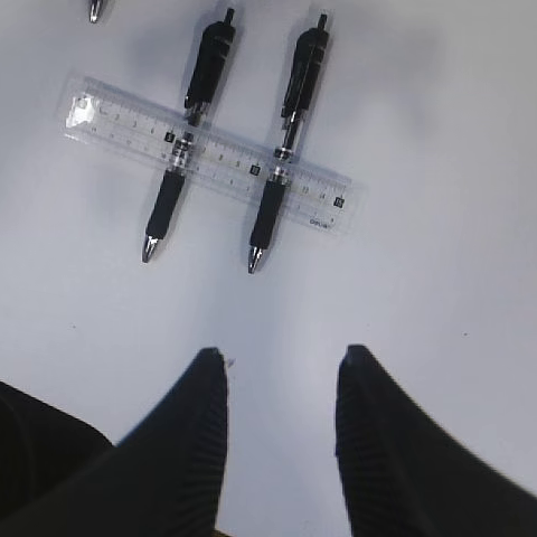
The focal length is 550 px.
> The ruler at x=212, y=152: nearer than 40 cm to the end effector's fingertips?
yes
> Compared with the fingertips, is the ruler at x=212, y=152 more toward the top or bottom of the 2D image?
top
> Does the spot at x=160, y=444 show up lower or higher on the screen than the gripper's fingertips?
lower
